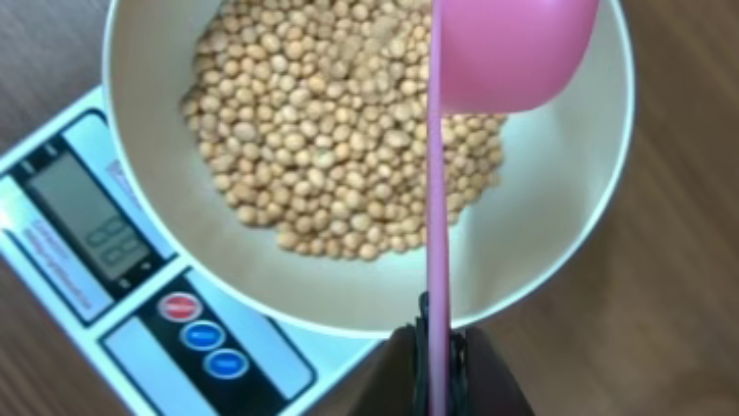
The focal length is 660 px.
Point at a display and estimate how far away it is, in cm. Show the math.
Pixel: (66, 188)
Edge pixels: (47, 167), (129, 266)
Size in pixels = √((129 - 47)² + (266 - 167)²) = 129 px
Real size ≈ 5.0 cm
Depth = focal length × real size / size in pixels = 660 × 5.0 / 129 = 25.6 cm
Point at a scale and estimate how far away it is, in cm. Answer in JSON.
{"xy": [219, 372], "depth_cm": 25.6}
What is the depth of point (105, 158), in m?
0.258
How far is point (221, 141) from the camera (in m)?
0.237
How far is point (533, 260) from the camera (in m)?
0.217
